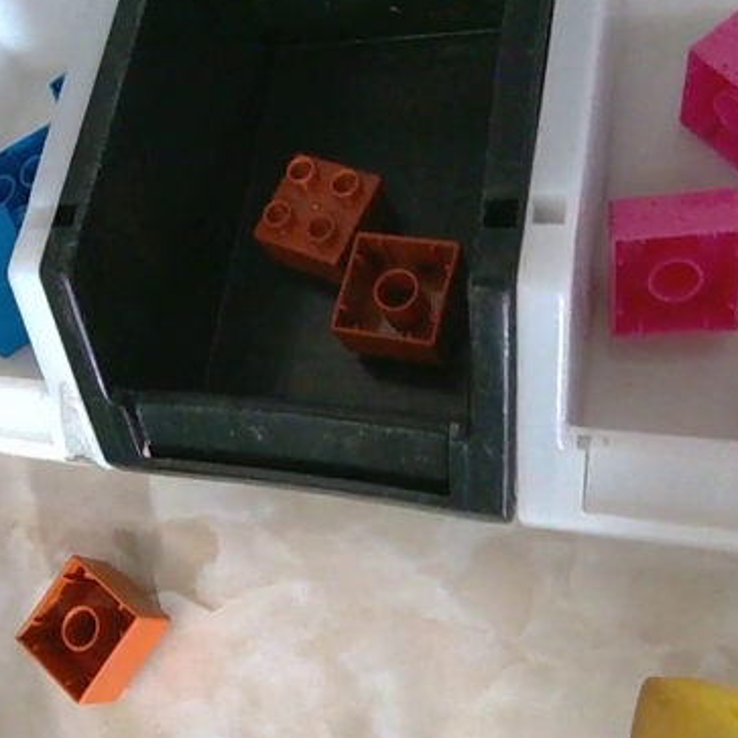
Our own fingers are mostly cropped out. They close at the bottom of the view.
Query: How far does the loose orange-brown square brick seen at column 90, row 629 sit to either side of the jaws? In centimeters, please. Tell me briefly.
Result: That's 6.6 cm left.
Query: What's the along-axis gap between the gripper tips and the loose orange-brown square brick seen at column 90, row 629? In centimeters, please. Reply in plain English.
Result: The loose orange-brown square brick seen at column 90, row 629: 12.3 cm.
